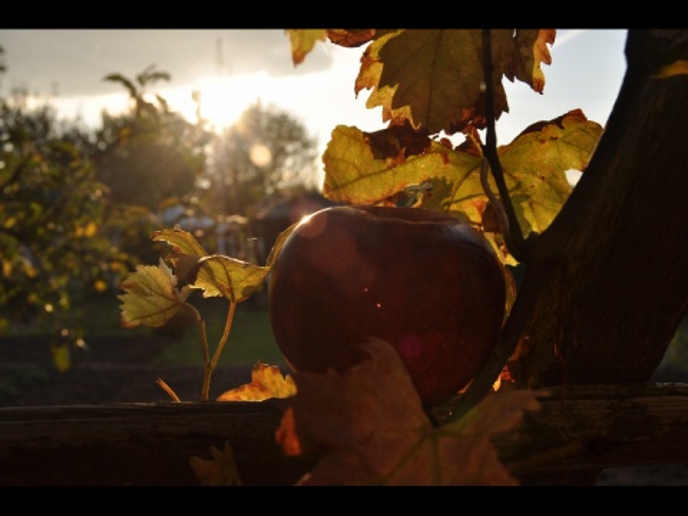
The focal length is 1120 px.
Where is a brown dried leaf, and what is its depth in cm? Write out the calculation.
Pixel: (392, 427)
Endpoints: (285, 416), (538, 407)
Span in the image = sqrt((538 - 285)^2 + (416 - 407)^2) = 253 px
Physical span: about 7.2 cm
Depth = focal length * physical span / span in the image = 1120 * 7.2 / 253 = 31.9 cm
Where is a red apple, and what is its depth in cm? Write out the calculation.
Pixel: (387, 293)
Endpoints: (270, 278), (502, 310)
Span in the image = sqrt((502 - 270)^2 + (310 - 278)^2) = 234 px
Physical span: about 8.4 cm
Depth = focal length * physical span / span in the image = 1120 * 8.4 / 234 = 40.2 cm
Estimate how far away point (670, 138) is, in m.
0.393
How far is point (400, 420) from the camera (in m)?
0.322
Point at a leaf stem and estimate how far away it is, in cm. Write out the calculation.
Pixel: (496, 166)
Endpoints: (482, 32), (519, 261)
Span in the image = sqrt((519 - 482)^2 + (261 - 32)^2) = 232 px
Physical span: about 7.6 cm
Depth = focal length * physical span / span in the image = 1120 * 7.6 / 232 = 36.7 cm
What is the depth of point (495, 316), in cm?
41.0
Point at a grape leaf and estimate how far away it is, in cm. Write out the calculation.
Pixel: (460, 168)
Endpoints: (326, 171), (586, 165)
Span in the image = sqrt((586 - 326)^2 + (171 - 165)^2) = 260 px
Physical span: about 10.6 cm
Depth = focal length * physical span / span in the image = 1120 * 10.6 / 260 = 45.7 cm
